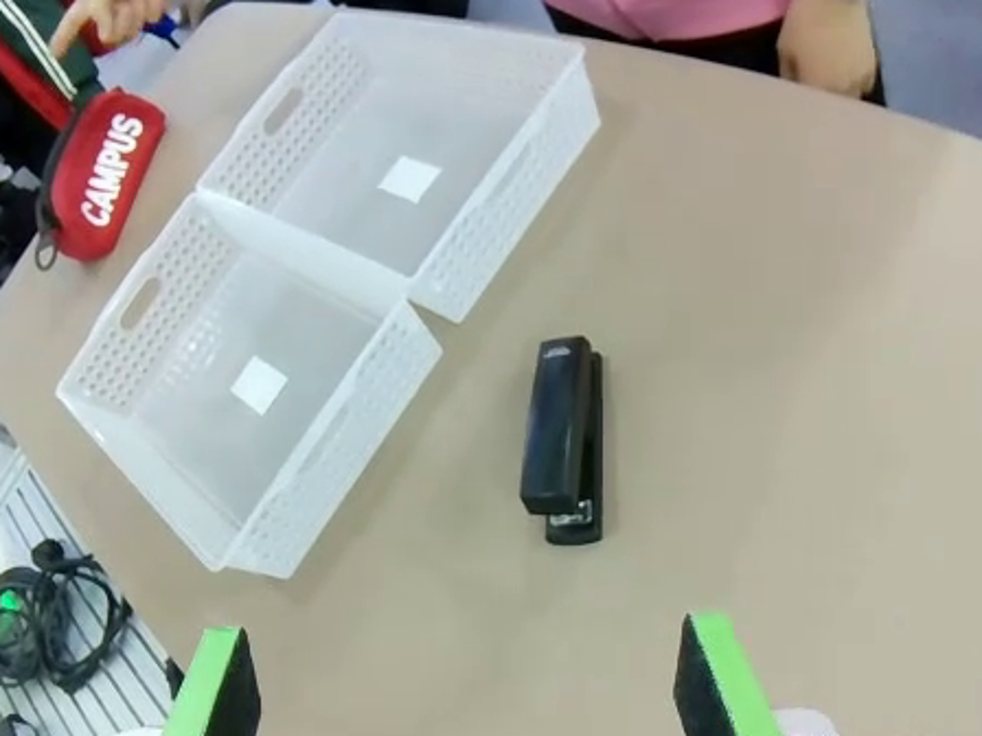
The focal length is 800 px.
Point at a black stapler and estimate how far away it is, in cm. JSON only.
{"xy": [564, 439], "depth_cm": 42.2}
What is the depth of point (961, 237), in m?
0.406
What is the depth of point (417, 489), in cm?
51.5
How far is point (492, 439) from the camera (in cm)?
50.4
